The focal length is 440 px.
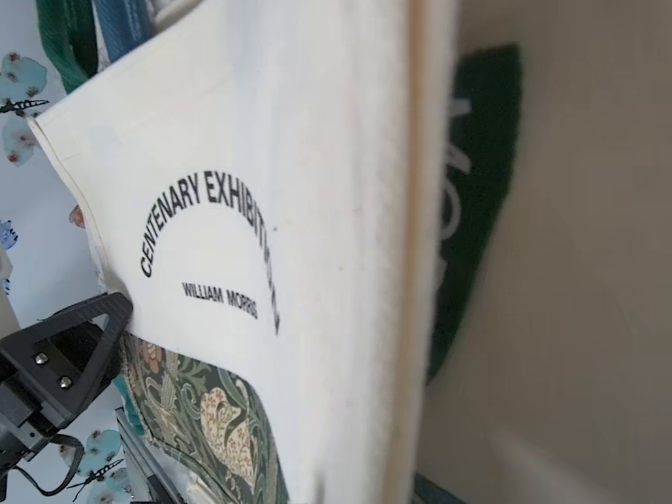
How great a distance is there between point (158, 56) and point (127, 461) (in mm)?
701

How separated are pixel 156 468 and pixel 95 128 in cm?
45.0

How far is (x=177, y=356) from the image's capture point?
266 mm

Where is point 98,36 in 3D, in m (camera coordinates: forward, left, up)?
(0.220, 0.118, 0.099)

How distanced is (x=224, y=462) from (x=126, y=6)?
0.234m

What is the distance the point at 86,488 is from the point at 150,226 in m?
0.673

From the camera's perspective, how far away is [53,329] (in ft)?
0.913

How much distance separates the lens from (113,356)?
0.310 metres

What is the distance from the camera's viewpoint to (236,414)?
0.228 m

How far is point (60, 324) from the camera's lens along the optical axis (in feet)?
0.917

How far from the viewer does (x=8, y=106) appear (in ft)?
2.059

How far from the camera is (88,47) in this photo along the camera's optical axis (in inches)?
8.77

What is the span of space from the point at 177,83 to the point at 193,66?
16 millimetres

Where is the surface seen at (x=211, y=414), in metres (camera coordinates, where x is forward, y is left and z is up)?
(0.251, 0.074, -0.090)

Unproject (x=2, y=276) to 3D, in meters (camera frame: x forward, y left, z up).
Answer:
(0.302, 0.236, -0.017)

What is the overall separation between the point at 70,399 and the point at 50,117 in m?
0.166

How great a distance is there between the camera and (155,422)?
1.113 feet

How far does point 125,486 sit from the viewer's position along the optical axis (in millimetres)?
729
